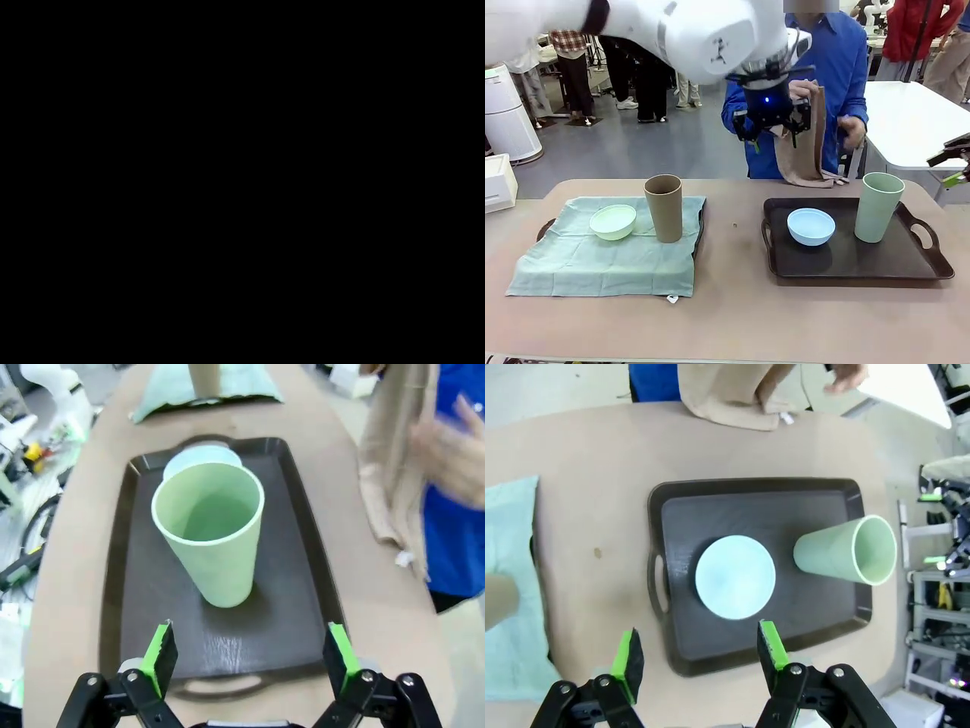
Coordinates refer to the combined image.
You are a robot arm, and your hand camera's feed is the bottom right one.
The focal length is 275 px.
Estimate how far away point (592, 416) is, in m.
0.38
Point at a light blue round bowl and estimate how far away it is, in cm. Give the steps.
Pixel: (735, 577)
Opposite edges: (706, 606), (765, 547)
Apparent size = sqrt((765 - 706)^2 + (606 - 547)^2) = 83 px
Actual size: about 11.5 cm
Depth = focal length * actual size / apparent size = 275 * 11.5 / 83 = 38.1 cm
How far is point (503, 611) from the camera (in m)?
0.28
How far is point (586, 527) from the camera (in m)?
0.37
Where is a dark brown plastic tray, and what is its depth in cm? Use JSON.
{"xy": [682, 515], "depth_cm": 41.0}
